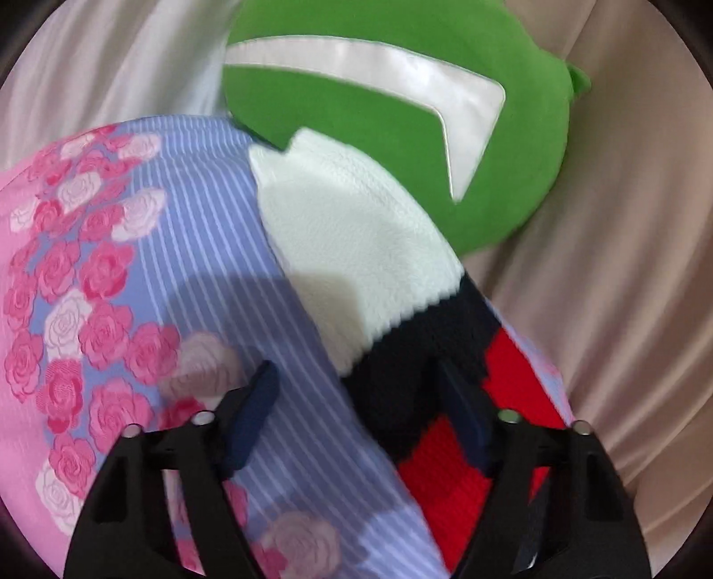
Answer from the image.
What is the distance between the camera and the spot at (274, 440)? The camera is 0.096 meters from the spot at (274, 440).
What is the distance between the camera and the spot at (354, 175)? The camera is 0.165 meters from the spot at (354, 175).
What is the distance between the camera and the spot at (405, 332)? The camera is 0.127 meters from the spot at (405, 332).
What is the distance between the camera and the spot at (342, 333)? The camera is 0.128 meters from the spot at (342, 333).
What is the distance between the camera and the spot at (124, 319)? The camera is 0.092 meters from the spot at (124, 319).
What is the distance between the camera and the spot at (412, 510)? The camera is 0.095 meters from the spot at (412, 510).
